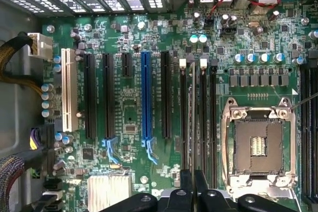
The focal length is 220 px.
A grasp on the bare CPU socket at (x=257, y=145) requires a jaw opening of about 4.9 cm.
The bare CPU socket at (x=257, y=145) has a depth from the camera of 22.5 cm.
